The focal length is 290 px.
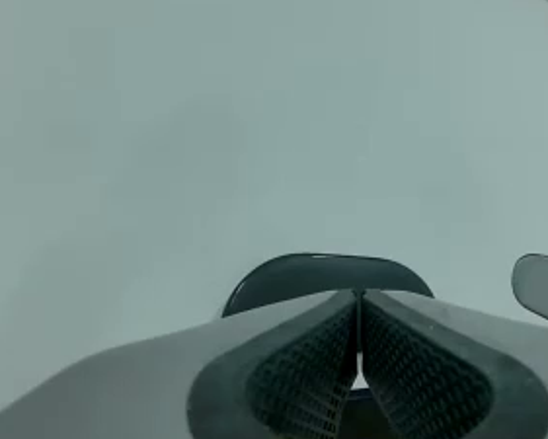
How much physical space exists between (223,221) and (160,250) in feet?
0.41

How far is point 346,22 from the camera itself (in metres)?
0.61

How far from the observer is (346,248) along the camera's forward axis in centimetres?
59.0

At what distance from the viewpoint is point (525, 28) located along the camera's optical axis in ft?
2.22

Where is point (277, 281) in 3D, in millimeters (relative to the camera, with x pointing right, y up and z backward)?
(5, -114, -555)

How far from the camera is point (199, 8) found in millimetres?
581

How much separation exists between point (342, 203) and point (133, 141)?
43.1 centimetres

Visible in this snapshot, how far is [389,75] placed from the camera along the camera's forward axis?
61.7 cm

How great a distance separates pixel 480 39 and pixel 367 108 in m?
0.52

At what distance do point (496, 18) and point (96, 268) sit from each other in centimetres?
133.5

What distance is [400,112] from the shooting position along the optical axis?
2.022 ft

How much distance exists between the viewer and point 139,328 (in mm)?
554

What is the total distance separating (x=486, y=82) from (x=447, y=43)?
171 millimetres

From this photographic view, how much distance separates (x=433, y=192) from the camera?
24.24 inches

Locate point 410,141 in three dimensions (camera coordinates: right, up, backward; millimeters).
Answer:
(315, 176, -616)

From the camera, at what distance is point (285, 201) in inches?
23.05

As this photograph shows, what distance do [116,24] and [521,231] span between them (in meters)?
1.15

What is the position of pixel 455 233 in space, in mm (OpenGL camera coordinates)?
(421, -49, -617)
